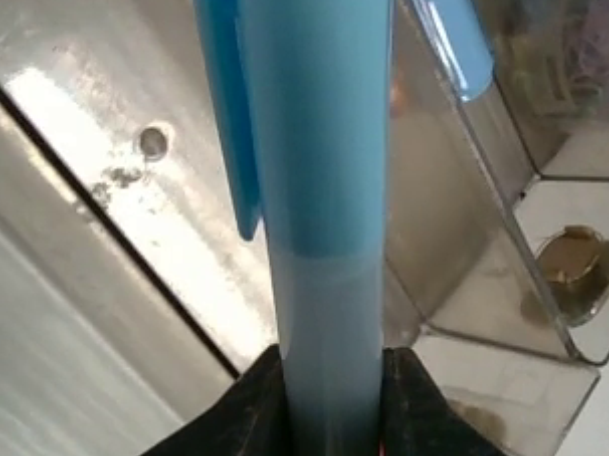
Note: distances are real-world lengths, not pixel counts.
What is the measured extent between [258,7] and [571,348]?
0.564 feet

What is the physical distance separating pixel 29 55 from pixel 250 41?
0.384ft

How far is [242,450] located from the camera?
0.300 ft

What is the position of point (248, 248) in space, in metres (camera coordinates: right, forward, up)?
(-0.015, 0.215, -0.006)

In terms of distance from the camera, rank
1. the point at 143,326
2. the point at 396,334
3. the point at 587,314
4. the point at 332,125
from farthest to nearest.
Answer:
the point at 396,334, the point at 587,314, the point at 143,326, the point at 332,125

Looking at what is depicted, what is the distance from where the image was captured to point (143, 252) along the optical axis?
0.195m

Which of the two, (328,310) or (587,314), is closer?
(328,310)

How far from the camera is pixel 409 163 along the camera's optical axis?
24.9 centimetres

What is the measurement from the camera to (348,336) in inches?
3.94

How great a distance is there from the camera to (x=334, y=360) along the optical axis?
0.103 m

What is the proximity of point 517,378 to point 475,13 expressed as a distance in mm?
112

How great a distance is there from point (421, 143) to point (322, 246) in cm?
17.0

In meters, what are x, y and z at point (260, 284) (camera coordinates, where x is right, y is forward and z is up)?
(-0.012, 0.218, -0.016)

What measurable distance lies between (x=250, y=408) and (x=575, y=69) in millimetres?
190

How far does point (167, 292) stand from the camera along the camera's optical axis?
20.0cm

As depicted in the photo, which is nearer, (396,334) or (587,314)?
(587,314)

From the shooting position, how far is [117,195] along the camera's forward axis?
19.0 cm

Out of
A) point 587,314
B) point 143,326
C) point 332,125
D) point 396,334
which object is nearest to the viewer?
point 332,125

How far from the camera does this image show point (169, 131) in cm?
19.7

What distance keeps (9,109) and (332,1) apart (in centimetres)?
12.4

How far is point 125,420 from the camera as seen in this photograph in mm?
196

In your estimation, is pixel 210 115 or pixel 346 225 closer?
pixel 346 225

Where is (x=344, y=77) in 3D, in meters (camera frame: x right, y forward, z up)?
(0.004, 0.074, 0.014)
